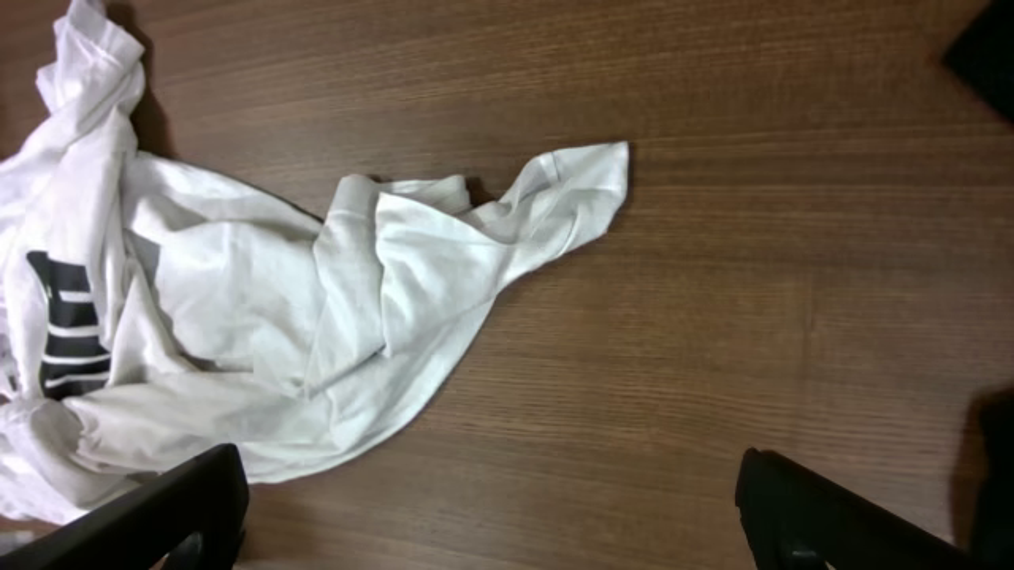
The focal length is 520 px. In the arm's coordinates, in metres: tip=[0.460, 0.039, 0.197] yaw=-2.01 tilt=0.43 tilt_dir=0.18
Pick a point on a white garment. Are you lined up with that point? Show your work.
White garment: at (219, 319)
Spot straight below the gripper: (598, 315)
Gap right in the picture ~ -0.272 m
Gap up in the picture ~ -0.014 m
Picture right, in the arm's axes = (cos(yaw), sin(yaw)) = (cos(-2.01), sin(-2.01)) = (-0.425, -0.905)
Picture up, in the arm's axes = (-sin(yaw), cos(yaw)) = (0.905, -0.425)
Move = gap right * picture right + gap up * picture up = -0.272 * (-0.425, -0.905) + (-0.014) * (0.905, -0.425) = (0.103, 0.252) m
New position = tip + move = (0.460, 0.039) + (0.103, 0.252) = (0.563, 0.291) m
Distance to move = sqrt(0.103**2 + 0.252**2) = 0.272 m
Lined up (within 0.02 m)? 0.272 >= 0.02, so no
